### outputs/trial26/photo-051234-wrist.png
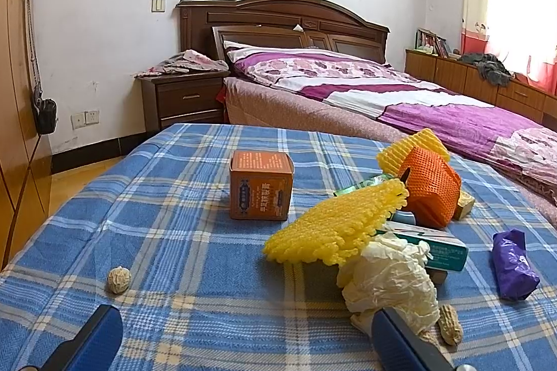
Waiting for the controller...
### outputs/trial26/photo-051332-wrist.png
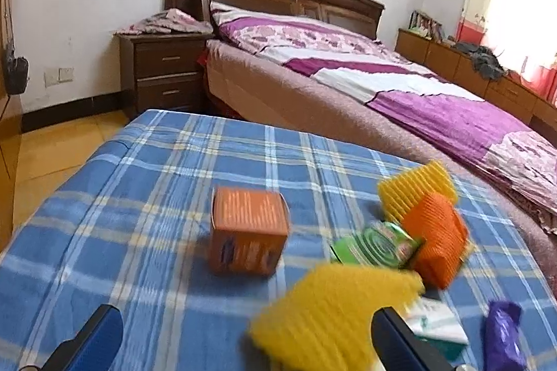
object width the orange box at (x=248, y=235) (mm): 49
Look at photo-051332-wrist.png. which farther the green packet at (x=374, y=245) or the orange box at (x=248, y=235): green packet
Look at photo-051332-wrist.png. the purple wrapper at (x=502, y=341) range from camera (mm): 166
